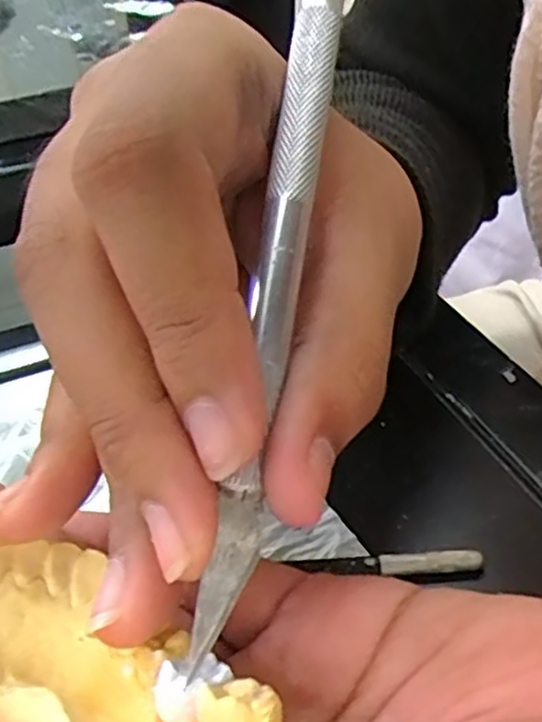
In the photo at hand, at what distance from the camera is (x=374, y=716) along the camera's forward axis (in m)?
0.10

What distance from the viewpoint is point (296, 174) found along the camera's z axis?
117mm

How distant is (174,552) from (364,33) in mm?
273

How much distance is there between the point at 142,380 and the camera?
0.318 feet

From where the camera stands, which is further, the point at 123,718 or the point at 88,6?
the point at 88,6

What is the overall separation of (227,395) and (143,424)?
0.01m

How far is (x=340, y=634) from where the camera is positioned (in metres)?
0.11

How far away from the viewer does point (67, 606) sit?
10.9 cm

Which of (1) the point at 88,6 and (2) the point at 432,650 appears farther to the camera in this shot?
(1) the point at 88,6

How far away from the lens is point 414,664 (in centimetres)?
10.5

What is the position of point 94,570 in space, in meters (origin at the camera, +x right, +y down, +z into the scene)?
(-0.029, 0.034, 0.114)

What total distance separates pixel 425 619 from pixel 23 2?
0.52 metres

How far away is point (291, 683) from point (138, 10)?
42.3 centimetres

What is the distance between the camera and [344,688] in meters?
0.11

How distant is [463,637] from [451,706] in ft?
0.04

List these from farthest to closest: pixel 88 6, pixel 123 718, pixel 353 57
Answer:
pixel 88 6 > pixel 353 57 > pixel 123 718

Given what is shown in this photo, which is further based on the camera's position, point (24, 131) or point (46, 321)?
point (24, 131)

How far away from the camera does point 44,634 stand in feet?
0.35

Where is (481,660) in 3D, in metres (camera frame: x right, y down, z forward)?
(0.032, 0.045, 0.101)

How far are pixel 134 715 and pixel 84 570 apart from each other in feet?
0.08

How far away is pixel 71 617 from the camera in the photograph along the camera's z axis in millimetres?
108

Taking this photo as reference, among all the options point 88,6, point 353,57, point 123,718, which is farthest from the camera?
point 88,6

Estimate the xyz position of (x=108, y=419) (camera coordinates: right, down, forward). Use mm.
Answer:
(-22, 8, 97)
